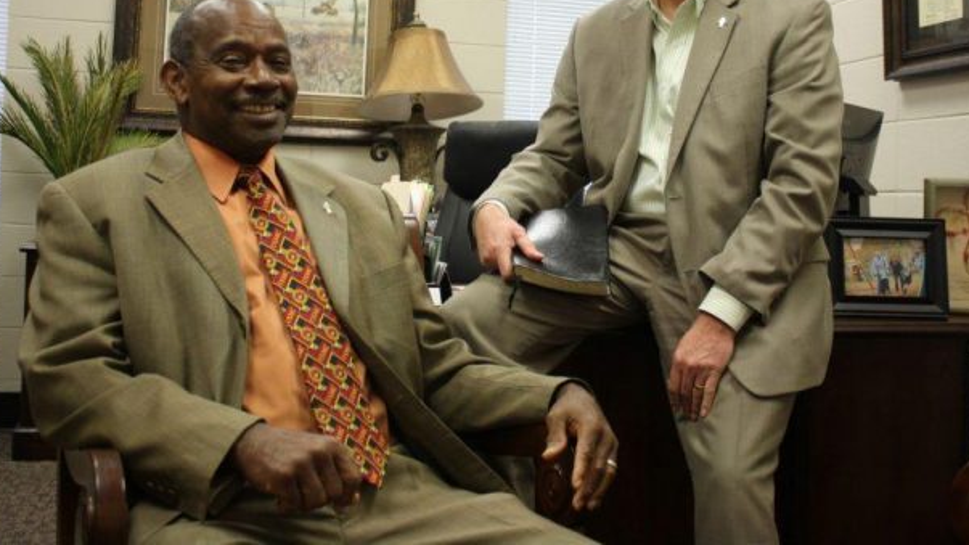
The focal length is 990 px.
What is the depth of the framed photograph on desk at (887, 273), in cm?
200.2
